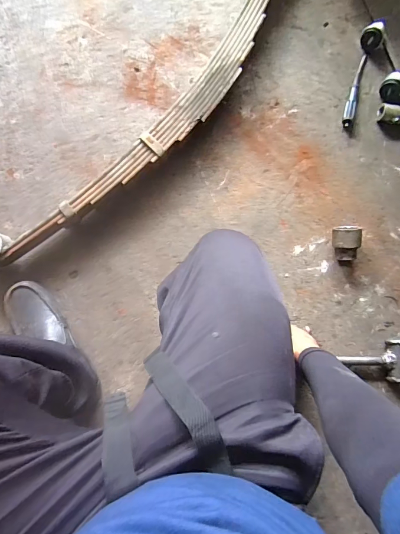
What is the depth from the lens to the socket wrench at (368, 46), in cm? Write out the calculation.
Opposite edges: (378, 20), (345, 130)
Actual span across the line of sight ≈ 27.9 cm
Span in pixels = √((378 − 345)² + (130 − 20)²) = 115 px
Focal length ≈ 350 px
Distance = focal length × actual span ÷ span in pixels = 350 × 27.9 ÷ 115 = 84.9 cm
